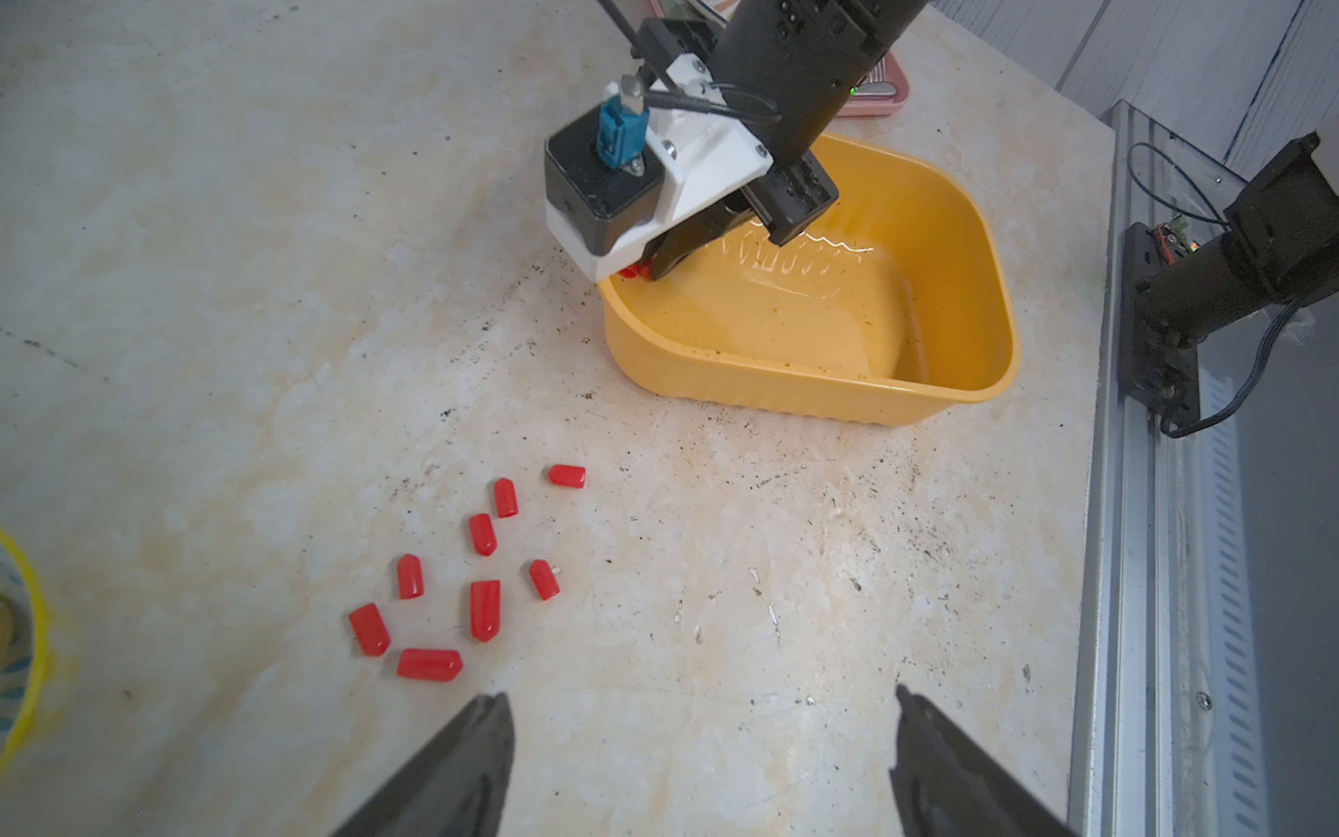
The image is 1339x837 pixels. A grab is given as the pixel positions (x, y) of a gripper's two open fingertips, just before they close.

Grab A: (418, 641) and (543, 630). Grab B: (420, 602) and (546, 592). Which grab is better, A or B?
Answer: B

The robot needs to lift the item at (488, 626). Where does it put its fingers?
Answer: [[445, 617], [524, 601]]

